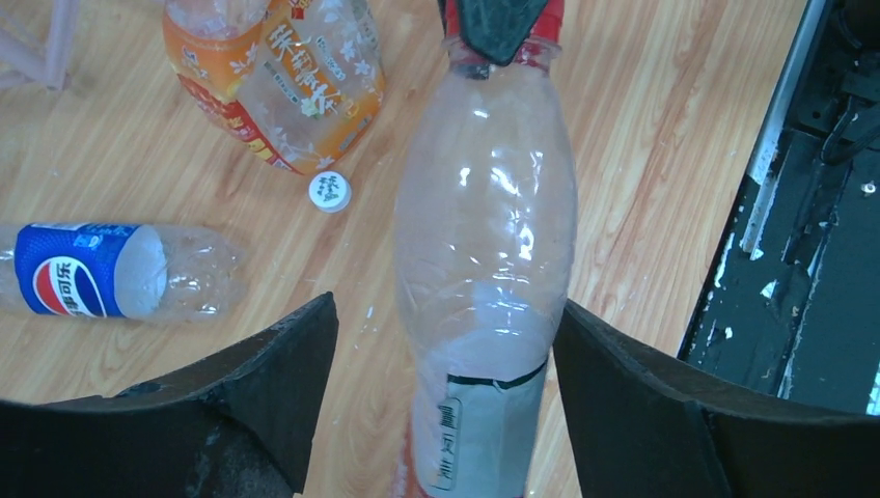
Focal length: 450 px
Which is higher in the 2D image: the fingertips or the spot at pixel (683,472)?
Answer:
In the 2D image, the fingertips appear higher than the spot at pixel (683,472).
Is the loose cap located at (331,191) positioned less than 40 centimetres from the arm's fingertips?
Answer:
Yes.
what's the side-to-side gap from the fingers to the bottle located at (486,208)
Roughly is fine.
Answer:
Right: 1 centimetre.
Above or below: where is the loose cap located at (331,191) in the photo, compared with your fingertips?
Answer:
In the photo, the loose cap located at (331,191) is above the fingertips.
